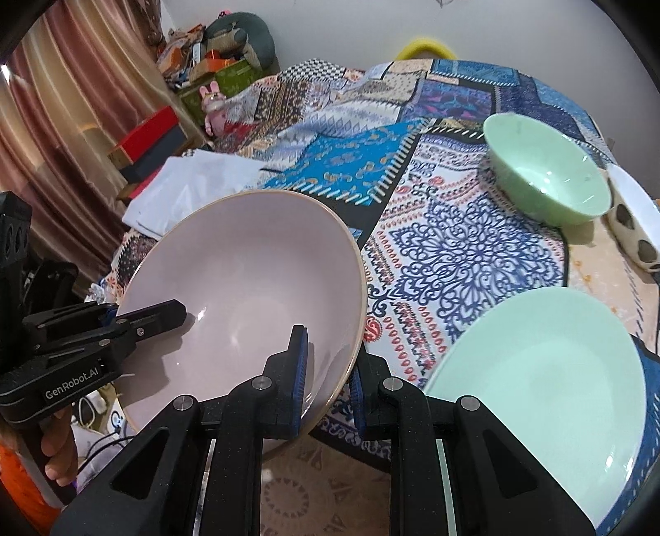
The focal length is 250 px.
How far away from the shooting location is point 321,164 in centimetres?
25.6

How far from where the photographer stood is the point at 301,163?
0.281 meters

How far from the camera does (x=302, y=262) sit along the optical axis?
13.8cm

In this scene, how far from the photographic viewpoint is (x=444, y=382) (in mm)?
99

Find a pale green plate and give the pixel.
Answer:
[540, 371]

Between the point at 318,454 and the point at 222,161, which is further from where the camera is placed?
the point at 222,161

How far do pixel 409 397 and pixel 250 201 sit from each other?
0.419ft

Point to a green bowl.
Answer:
(545, 182)

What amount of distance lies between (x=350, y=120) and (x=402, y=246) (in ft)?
1.173

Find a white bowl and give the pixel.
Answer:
[635,215]

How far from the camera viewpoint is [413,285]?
0.161 meters

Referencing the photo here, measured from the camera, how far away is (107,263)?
110.3cm

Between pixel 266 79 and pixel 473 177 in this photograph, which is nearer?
pixel 473 177

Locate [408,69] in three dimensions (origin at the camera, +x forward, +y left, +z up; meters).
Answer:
(0.488, -0.230, 0.545)

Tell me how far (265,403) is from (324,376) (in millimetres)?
40

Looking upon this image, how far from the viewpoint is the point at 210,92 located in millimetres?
662

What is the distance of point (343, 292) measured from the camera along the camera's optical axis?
11.2 cm

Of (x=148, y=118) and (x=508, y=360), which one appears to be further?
(x=148, y=118)

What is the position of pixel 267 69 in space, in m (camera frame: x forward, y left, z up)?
(1.105, 0.317, 1.191)

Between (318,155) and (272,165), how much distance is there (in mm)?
207
